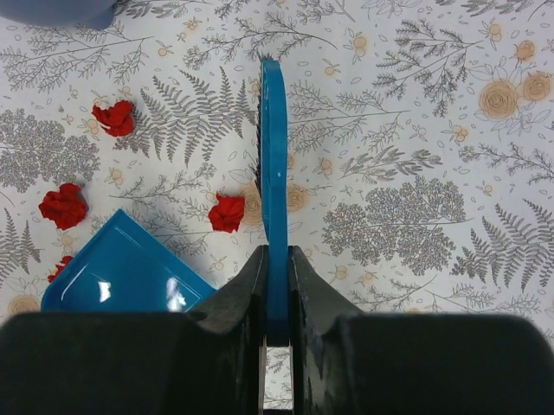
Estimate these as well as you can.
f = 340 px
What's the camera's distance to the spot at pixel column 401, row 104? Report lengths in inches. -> I'd say 14.0 in.
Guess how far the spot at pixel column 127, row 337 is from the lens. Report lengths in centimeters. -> 3.2 cm from the camera.
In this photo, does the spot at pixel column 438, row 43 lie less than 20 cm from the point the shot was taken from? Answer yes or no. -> no
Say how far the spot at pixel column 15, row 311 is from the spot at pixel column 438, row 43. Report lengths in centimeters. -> About 55.1 cm, straight-line.
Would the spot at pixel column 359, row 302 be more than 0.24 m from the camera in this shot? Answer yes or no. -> yes
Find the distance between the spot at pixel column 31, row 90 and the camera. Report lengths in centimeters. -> I'd estimate 36.2 cm.
